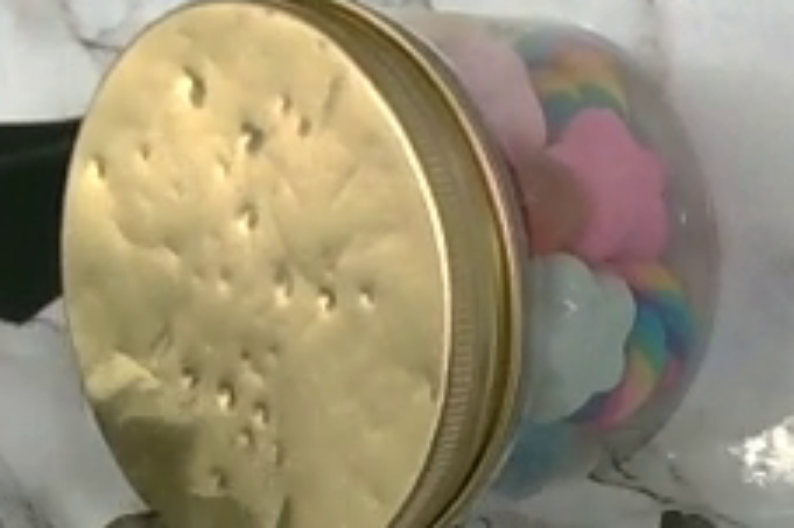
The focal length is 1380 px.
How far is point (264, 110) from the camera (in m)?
0.183
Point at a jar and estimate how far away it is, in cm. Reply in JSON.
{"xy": [393, 257], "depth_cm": 17.3}
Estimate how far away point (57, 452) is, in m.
0.341
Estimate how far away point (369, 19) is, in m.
0.179
